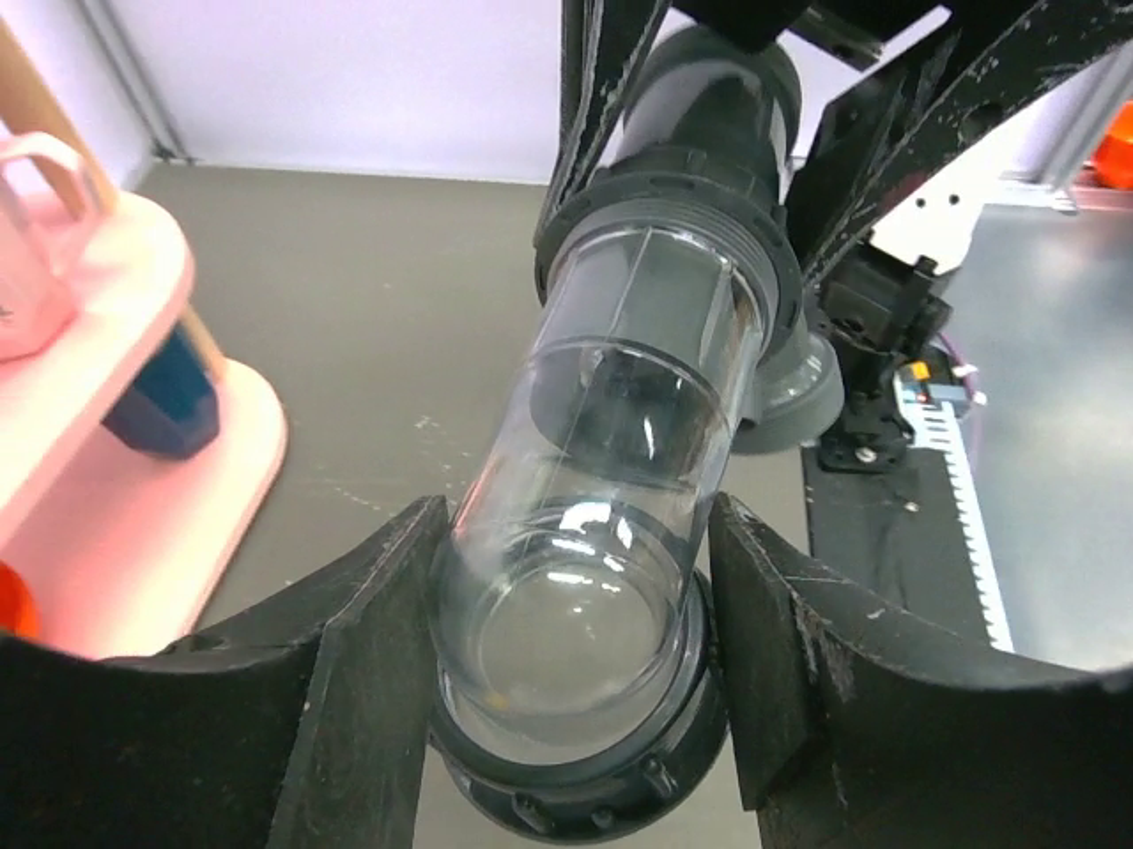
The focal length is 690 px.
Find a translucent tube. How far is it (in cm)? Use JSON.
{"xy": [563, 565], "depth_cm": 11.2}
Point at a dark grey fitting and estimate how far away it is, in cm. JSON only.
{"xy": [604, 796], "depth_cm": 12.2}
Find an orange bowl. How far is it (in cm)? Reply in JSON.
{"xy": [18, 609], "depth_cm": 40.7}
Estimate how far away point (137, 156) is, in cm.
79.9
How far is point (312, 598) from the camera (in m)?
0.092
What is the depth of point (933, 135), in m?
0.155
